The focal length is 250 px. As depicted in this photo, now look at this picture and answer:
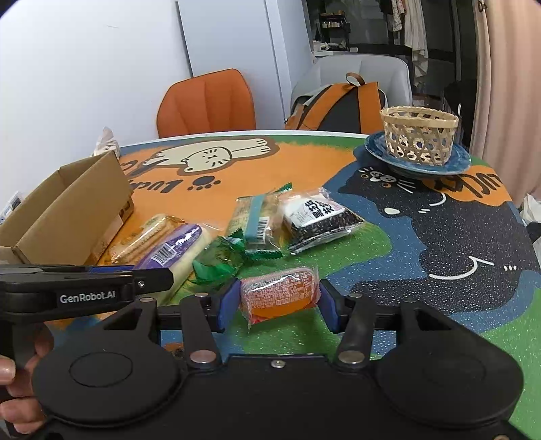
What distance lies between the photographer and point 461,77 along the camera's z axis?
75.03 inches

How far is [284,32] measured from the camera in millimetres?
880

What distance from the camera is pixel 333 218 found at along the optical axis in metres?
0.213

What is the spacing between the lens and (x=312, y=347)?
15.5 cm

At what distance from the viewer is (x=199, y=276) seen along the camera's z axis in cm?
18.7

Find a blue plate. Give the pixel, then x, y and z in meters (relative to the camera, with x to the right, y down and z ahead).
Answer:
(460, 158), at (0.253, -0.089, 0.276)

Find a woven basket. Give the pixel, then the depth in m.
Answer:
(419, 135), 0.258 m

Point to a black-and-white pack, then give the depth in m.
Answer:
[321,217], 0.213 m

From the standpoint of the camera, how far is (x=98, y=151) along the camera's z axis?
541 mm

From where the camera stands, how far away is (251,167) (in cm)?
39.5

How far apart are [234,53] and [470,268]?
1.219 meters

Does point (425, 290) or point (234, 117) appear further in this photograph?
point (234, 117)

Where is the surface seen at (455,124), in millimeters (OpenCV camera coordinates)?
(221, -123, 240)

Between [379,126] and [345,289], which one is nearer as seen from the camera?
[345,289]

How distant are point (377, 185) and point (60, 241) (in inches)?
14.88

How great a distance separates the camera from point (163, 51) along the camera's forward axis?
934 mm

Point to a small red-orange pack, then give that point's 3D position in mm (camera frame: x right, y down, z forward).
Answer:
[279,295], at (1, 40, 135)

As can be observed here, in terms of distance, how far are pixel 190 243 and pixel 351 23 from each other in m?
3.285

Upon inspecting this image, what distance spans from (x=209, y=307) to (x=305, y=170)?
0.292m

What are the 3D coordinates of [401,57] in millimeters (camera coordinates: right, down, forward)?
(1460, -1964, 2248)

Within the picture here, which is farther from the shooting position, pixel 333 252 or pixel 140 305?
pixel 333 252
